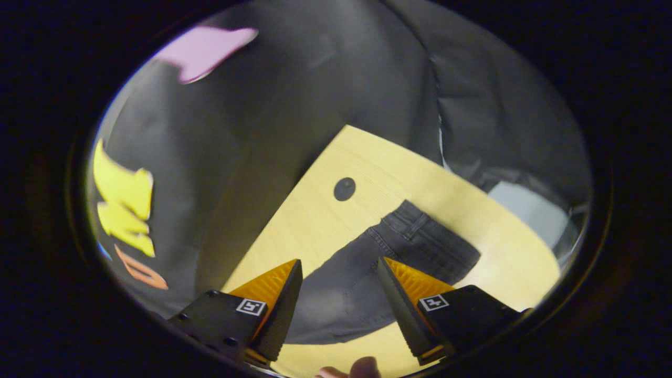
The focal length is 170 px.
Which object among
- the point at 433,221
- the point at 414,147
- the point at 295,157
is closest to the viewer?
the point at 433,221

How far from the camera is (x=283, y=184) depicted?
16.82 inches

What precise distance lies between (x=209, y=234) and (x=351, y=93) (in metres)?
0.55

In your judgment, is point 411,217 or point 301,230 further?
point 301,230

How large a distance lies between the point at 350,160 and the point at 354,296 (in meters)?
0.30

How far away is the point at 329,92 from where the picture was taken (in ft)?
1.02

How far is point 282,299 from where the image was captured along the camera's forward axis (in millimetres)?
78

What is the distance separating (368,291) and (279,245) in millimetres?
278

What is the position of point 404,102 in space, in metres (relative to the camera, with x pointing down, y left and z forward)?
(-0.291, -0.191, 0.383)

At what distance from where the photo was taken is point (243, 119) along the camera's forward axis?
10.11 inches

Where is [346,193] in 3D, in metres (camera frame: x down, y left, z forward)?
(-0.001, -0.020, 0.335)

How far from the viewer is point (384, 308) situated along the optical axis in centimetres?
19.1

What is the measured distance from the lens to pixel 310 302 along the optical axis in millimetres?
287

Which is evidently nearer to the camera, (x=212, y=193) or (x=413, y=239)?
(x=413, y=239)

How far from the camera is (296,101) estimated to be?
0.29 meters

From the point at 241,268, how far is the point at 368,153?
643mm

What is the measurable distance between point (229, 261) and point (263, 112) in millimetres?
563

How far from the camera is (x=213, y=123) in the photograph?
221mm

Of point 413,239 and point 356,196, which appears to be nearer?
point 413,239

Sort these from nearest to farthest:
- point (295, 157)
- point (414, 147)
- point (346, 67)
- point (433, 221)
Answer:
point (433, 221) → point (346, 67) → point (295, 157) → point (414, 147)

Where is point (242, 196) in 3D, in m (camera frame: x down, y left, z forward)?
(0.008, 0.229, 0.365)

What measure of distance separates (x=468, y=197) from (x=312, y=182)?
33.2 cm

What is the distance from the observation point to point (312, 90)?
289 millimetres
